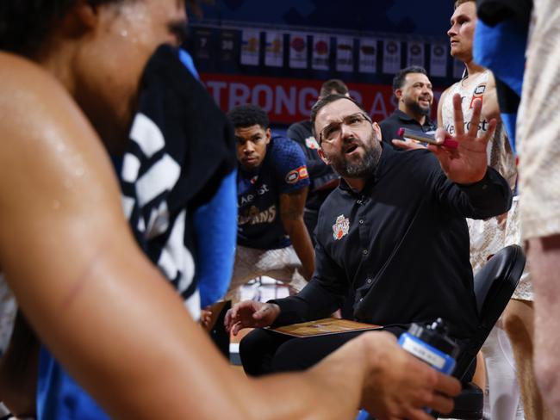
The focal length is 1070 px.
check: width of the coach's black polo shirt at (400,245) < 1 ft? no
Say which is nearer to the lens: the bottle cap at (436,336) or the coach's eyeglasses at (337,126). It's the bottle cap.
How far back from the lens is the black pants at (298,350) (feet)? It's about 7.6 ft away.
Please, the length of the coach's eyeglasses at (337,126) (feet)? 0.4 ft.
Estimate the real-world distance between the coach's eyeglasses at (337,126) and the coach's black polo shirt at (400,245). Use feet. Around 1.4 ft.
